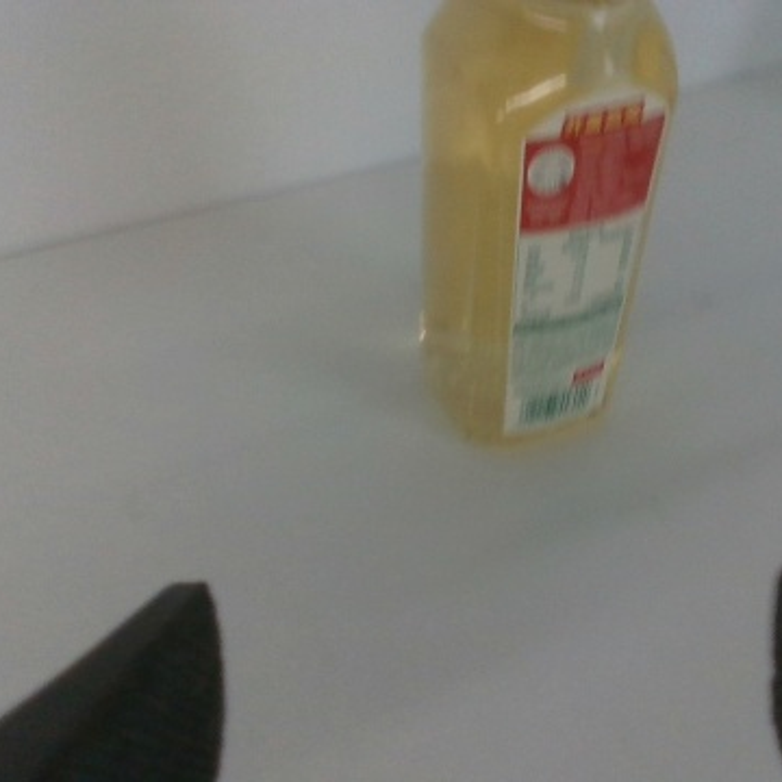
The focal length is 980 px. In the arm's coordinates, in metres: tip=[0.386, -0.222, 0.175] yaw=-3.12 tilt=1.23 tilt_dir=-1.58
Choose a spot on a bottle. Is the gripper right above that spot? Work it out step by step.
Bottle: at (548, 68)
Spot straight below the gripper: below the image
Error right in the image ≈ 0.016 m
Error up in the image ≈ 0.159 m
Image right, in the arm's axes = (cos(yaw), sin(yaw)) = (cos(-3.12), sin(-3.12)) = (-1.000, -0.022)
Image up, in the arm's axes = (-sin(yaw), cos(yaw)) = (0.022, -1.000)
Move = error right · image right + error up · image up = 0.016 · (-1.000, -0.022) + 0.159 · (0.022, -1.000) = (-0.013, -0.159) m
Goal = tip + move = (0.386, -0.222) + (-0.013, -0.159) = (0.373, -0.381) m
Length of the move = √((-0.013)² + (-0.159)²) = 0.160 m
Lined up (within 0.02 m)? 0.160 ≥ 0.02, so no
